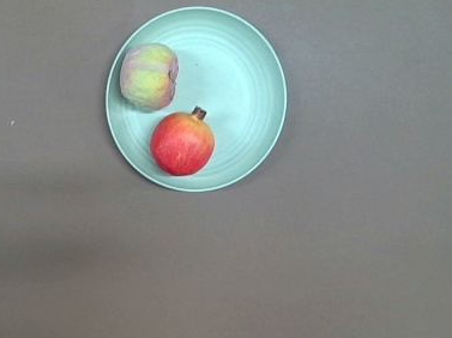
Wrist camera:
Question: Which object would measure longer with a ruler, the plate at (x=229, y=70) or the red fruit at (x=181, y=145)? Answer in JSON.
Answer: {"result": "plate"}

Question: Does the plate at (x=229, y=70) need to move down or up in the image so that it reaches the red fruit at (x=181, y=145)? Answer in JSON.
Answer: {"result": "down"}

